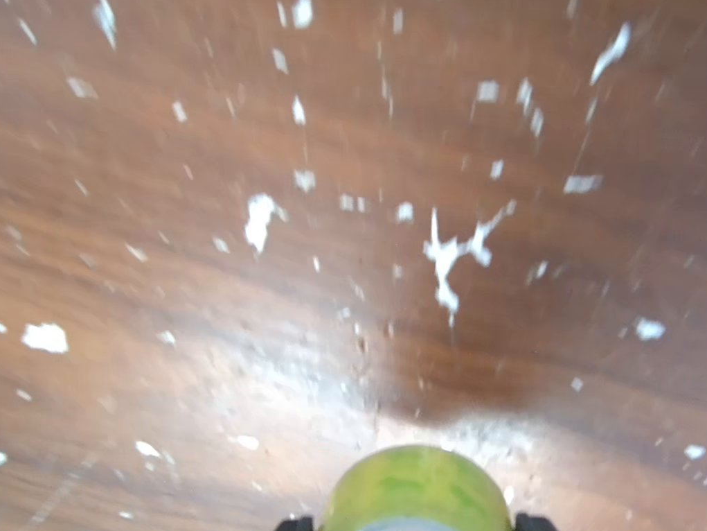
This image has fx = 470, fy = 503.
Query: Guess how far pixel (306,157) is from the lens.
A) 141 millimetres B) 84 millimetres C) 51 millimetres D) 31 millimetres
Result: A
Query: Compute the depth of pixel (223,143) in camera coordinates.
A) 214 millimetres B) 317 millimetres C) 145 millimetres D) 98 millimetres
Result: C
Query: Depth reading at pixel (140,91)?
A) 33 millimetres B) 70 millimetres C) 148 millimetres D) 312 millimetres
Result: C
